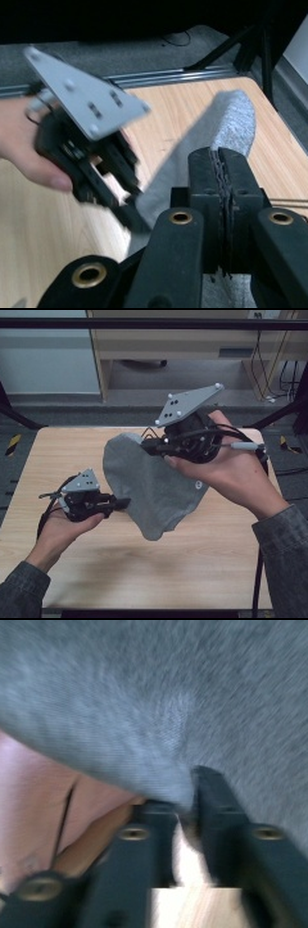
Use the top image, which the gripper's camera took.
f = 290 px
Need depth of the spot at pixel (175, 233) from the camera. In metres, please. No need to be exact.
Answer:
I'd estimate 0.06 m.
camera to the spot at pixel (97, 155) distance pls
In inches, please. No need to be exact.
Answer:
It's about 11 in away.
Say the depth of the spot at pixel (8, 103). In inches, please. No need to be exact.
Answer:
Approximately 11 in.
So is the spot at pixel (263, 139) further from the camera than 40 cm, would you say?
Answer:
Yes
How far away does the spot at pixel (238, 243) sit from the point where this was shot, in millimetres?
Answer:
The depth is 78 mm.
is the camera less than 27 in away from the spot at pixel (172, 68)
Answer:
No
